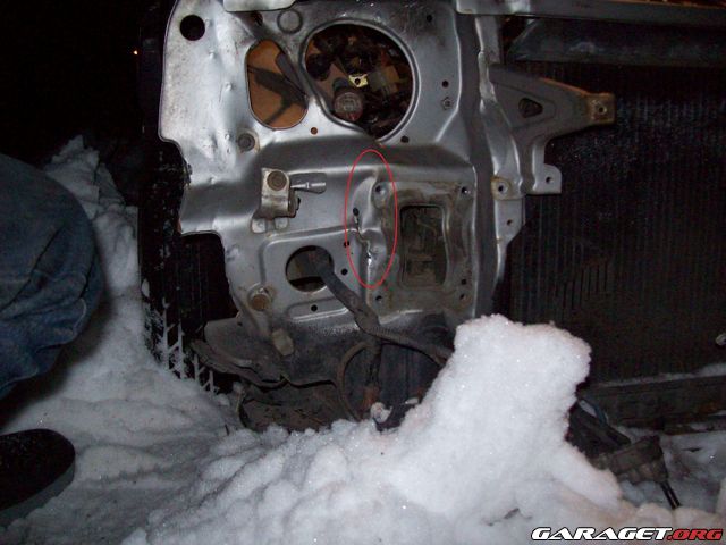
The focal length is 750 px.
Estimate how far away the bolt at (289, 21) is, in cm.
85.0
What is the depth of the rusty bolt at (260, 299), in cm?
89.0
